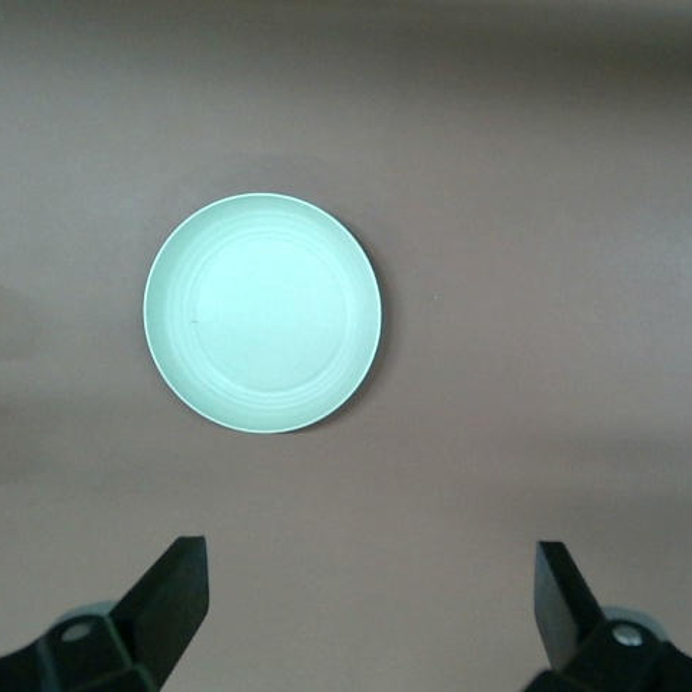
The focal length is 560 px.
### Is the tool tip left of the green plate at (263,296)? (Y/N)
N

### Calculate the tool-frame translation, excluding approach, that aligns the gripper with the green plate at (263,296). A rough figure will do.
left 0.13 meters, up 0.07 meters

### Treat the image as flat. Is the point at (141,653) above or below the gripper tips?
below

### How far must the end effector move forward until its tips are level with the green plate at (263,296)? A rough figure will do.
0.39 meters

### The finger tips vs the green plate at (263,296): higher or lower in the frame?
lower

